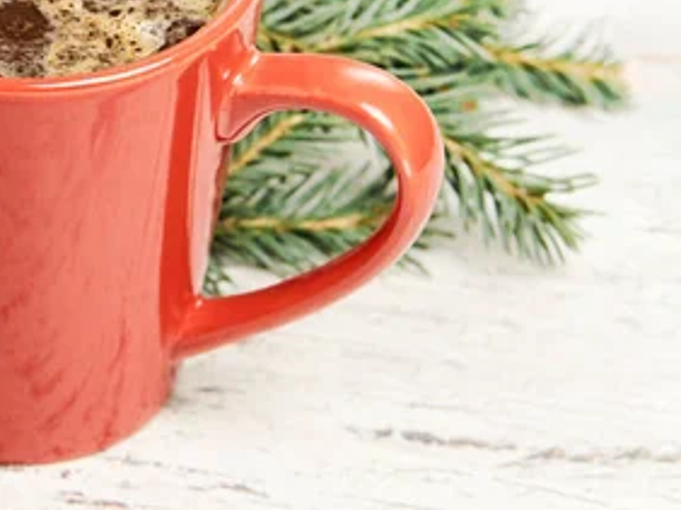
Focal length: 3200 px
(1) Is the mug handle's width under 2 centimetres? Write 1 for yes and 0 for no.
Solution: 0
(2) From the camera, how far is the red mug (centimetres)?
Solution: 57.8
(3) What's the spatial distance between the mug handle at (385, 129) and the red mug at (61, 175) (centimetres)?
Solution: 6.0
